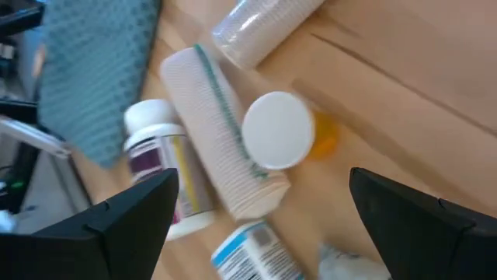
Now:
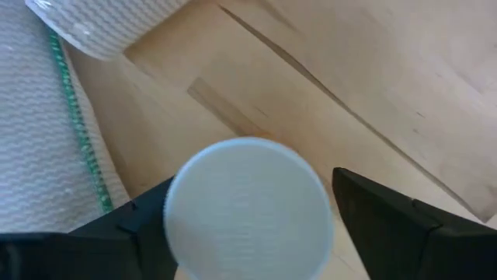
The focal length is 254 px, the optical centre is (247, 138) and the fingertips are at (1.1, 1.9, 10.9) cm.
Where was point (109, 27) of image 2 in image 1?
[249, 52]
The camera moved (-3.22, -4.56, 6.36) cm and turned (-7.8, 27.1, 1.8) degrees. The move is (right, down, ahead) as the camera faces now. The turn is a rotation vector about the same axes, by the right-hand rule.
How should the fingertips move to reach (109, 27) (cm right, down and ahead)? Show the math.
In image 1: (249, 52)
Lens distortion: small
With the camera's turn undone = (249, 52) rotated by (7.8, -27.1, -1.8) degrees = (111, -1)
Parallax in y = -1 − 27 = -28 px
Pixels from centre = -1 − 138 = -139 px
Depth = (focal length × move down − pixels from centre × move ahead) / parallax = (254 × (-4.56) − (-139) × 6.36) / (-28) = (-1158.24 − (-884.04)) / (-28) = -274.2 / (-28) = 9.8 cm
Right of the camera ≈ -5.5 cm
Down from the camera ≈ -4.4 cm
From the fingertips = (right, down, depth) − fingertips = (-5.5, -4.4, 9.8) − (1.1, 1.9, 10.9) = (-6.6, -6.3, -1.1) cm
Is that point where the fingertips would close? no
